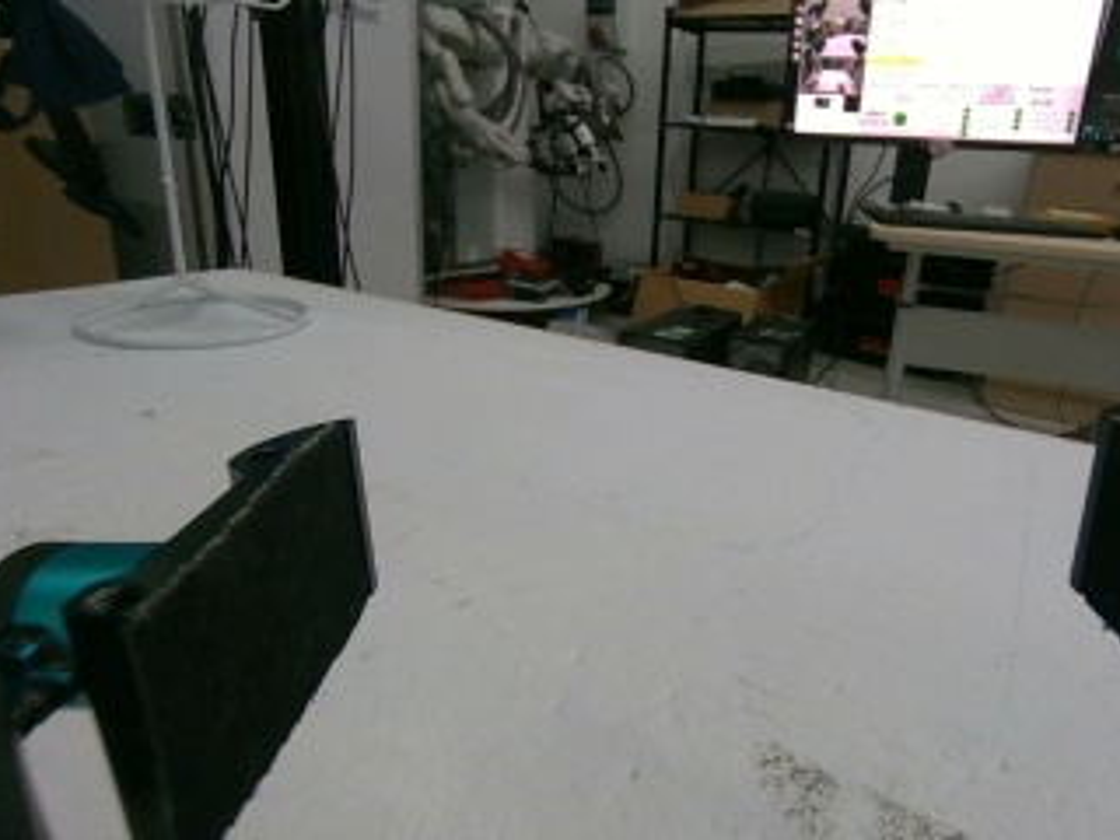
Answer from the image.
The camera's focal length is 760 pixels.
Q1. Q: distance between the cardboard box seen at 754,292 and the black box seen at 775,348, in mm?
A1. Best guess: 831 millimeters.

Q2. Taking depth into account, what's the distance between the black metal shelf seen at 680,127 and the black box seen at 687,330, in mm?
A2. 1662 millimeters

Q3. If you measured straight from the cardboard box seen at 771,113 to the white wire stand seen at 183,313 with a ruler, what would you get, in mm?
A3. I'd say 2886 millimeters.

